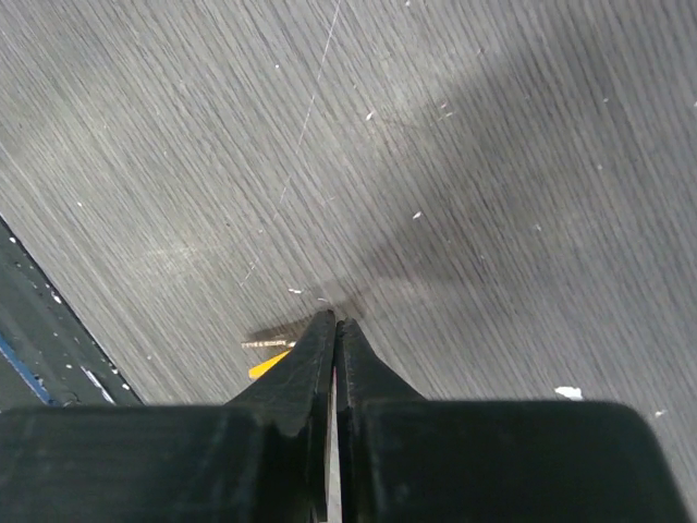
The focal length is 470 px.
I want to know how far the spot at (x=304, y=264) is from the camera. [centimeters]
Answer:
Maybe 17.3 cm.
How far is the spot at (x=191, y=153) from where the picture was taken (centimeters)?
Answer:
Somewhere near 16.8 cm.
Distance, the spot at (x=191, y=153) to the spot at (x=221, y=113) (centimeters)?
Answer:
Somewhere around 2.0 cm.
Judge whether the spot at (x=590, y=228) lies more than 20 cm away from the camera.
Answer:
Nope
